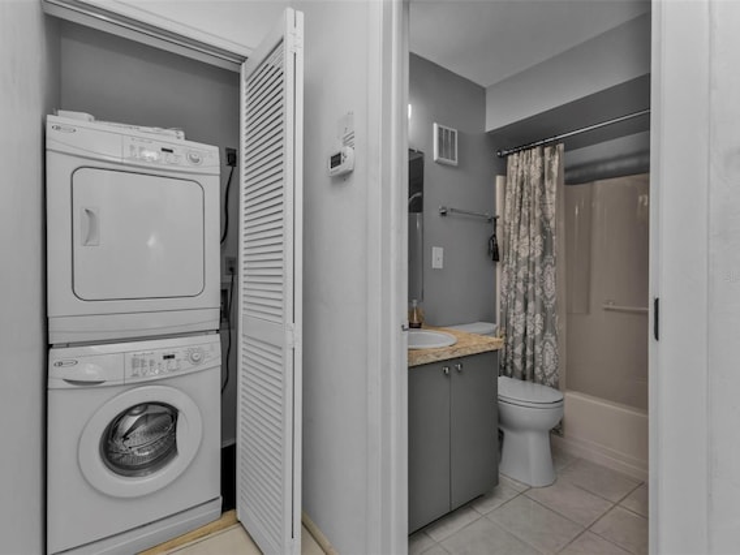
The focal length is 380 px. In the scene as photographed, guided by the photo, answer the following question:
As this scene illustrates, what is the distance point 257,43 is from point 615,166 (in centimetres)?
259

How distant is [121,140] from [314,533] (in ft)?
5.95

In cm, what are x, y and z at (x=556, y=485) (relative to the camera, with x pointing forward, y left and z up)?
(213, -103, -115)

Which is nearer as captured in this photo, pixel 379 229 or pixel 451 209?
pixel 379 229

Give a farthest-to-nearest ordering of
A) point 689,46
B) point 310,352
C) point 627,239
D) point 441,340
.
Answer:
point 627,239
point 441,340
point 310,352
point 689,46

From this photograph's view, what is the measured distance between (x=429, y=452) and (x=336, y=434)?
1.46ft

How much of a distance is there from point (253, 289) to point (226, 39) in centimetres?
116

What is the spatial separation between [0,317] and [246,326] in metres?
0.86

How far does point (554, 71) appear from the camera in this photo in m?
2.42

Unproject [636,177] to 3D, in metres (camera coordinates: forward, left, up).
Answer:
(2.75, -1.88, 0.71)

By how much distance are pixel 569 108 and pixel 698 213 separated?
6.78ft

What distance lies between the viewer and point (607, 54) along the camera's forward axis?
2.18m

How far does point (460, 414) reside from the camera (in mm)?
1772

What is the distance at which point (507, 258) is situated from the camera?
286 cm

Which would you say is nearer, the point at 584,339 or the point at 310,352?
the point at 310,352

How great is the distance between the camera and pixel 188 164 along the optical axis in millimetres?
1638

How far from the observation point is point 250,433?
160 cm

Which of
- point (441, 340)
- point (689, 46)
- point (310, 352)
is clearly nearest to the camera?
point (689, 46)

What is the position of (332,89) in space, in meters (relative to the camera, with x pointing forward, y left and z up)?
(1.51, 0.15, 0.76)

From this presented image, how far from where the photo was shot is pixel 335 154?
1426 millimetres

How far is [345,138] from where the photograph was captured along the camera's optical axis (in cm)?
141

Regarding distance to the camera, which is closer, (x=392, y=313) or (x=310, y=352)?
(x=392, y=313)

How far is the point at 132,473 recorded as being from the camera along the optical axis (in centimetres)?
152
